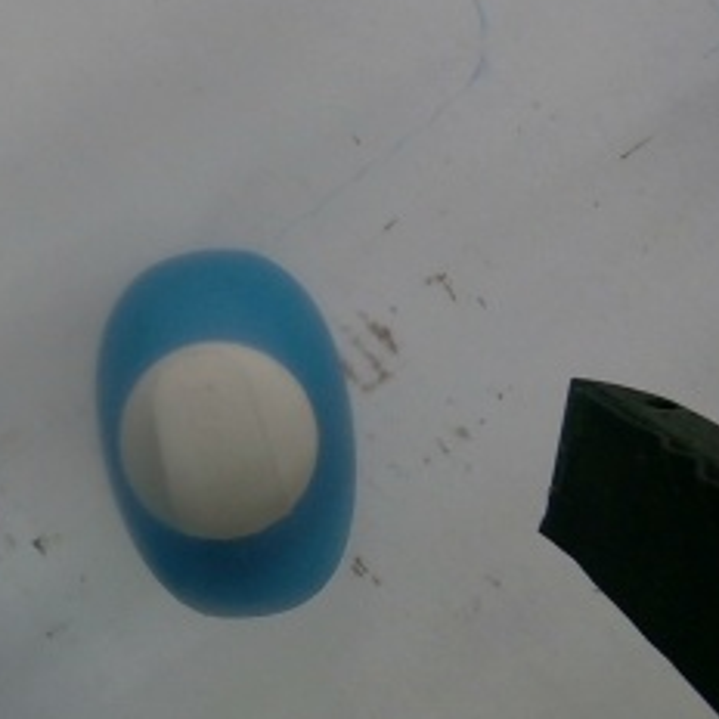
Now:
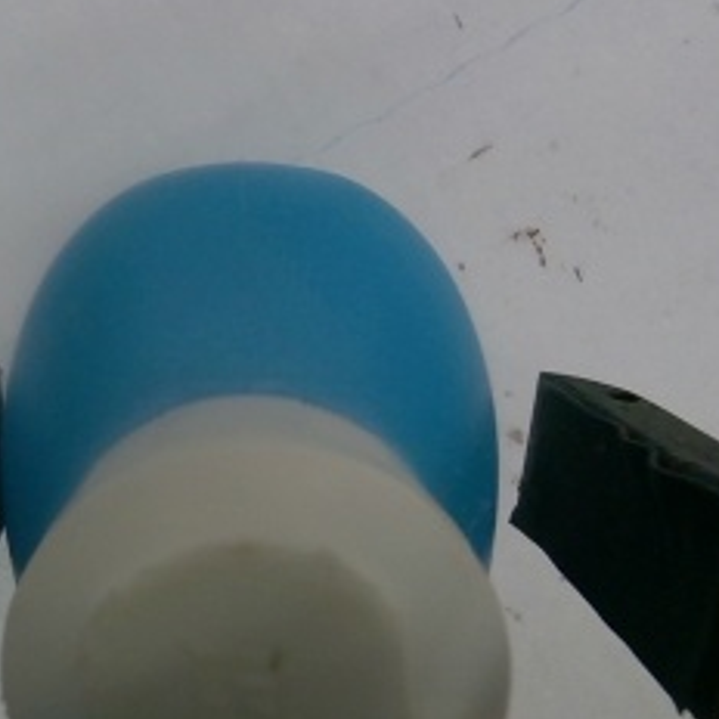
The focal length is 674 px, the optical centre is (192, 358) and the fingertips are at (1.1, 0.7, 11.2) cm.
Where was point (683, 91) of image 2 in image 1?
[526, 163]
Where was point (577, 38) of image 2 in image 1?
[443, 138]
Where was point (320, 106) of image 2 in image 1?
[268, 210]
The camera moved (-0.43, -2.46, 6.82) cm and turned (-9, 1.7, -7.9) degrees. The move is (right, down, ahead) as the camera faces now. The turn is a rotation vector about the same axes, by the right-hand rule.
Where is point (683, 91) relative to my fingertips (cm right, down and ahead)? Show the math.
Match in image 1: (526, 163)
Lens distortion: small
With the camera's turn undone = (526, 163) rotated by (9, -1.7, 7.9) degrees = (551, 96)
Parallax in x = 551 - 683 = -132 px
Pixels from centre = 551 - 192 = 359 px
Depth = (focal length * move right - pixels from centre * move ahead) / parallax = (674 * (-0.43) - 359 * 6.82) / (-132) = (-289.82 - 2448.38) / (-132) = -2738.2 / (-132) = 20.7 cm
Right of the camera: about 15.3 cm
Down from the camera: about -8.4 cm
Offset = (right, down, depth) - fingertips = (15.3, -8.4, 20.7) - (1.1, 0.7, 11.2) = (14.2, -9.1, 9.5) cm
Between the fingers? no
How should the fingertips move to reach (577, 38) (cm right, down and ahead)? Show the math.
Match in image 1: (443, 138)
Lens distortion: small
With the camera's turn undone = (443, 138) rotated by (9, -1.7, 7.9) degrees = (472, 56)
Parallax in x = 472 - 577 = -105 px
Pixels from centre = 472 - 192 = 280 px
Depth = (focal length * move right - pixels from centre * move ahead) / parallax = (674 * (-0.43) - 280 * 6.82) / (-105) = (-289.82 - 1909.6) / (-105) = -2199.42 / (-105) = 20.9 cm
Right of the camera: about 12.1 cm
Down from the camera: about -10.1 cm
Offset = (right, down, depth) - fingertips = (12.1, -10.1, 20.9) - (1.1, 0.7, 11.2) = (11.0, -10.8, 9.7) cm
Between the fingers? no
